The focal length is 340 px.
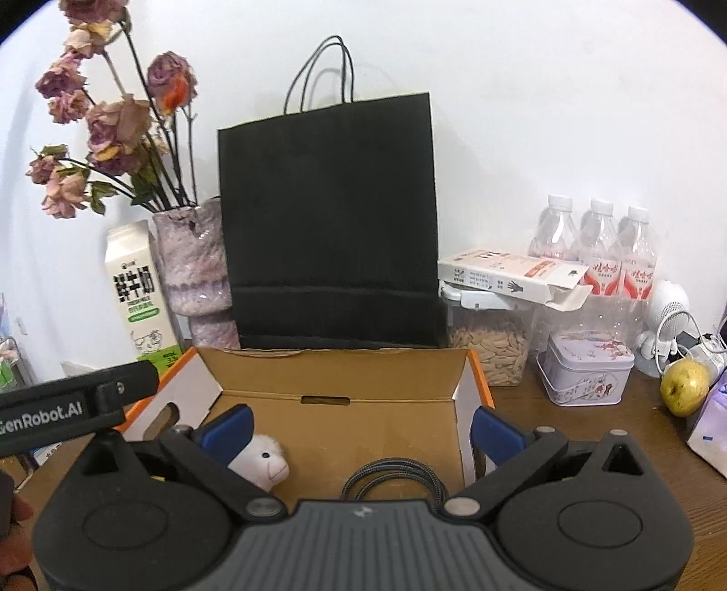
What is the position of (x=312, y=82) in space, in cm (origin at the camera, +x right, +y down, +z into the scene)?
(-6.9, -32.7, 35.9)

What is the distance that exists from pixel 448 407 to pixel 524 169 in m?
0.305

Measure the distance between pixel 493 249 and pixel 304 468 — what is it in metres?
0.346

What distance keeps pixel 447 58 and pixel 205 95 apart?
0.356m

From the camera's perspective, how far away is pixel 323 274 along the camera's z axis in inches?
14.17

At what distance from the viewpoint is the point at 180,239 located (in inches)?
14.33

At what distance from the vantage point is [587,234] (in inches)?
13.87

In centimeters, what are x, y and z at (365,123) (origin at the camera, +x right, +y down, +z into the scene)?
(0.1, -19.4, 27.9)

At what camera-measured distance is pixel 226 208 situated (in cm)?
35.3

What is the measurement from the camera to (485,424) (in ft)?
0.381

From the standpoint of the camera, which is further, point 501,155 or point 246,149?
point 501,155

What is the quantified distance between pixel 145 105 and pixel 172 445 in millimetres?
372

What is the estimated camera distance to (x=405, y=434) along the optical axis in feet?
1.070

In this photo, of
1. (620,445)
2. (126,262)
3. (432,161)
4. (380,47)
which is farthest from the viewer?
(126,262)

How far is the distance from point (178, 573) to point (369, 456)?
28.4 centimetres

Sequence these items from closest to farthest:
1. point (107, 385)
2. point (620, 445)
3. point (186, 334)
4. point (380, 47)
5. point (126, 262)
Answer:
point (620, 445), point (107, 385), point (380, 47), point (126, 262), point (186, 334)

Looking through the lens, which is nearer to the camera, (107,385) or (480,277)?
(107,385)

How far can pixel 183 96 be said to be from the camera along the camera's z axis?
8.00 inches

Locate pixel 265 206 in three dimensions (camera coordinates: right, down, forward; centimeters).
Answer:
(-10.9, -13.4, 34.3)

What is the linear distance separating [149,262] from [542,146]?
1.735 ft

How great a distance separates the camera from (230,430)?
10.7cm

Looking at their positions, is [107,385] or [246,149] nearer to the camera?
[107,385]

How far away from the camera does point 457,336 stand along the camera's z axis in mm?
370
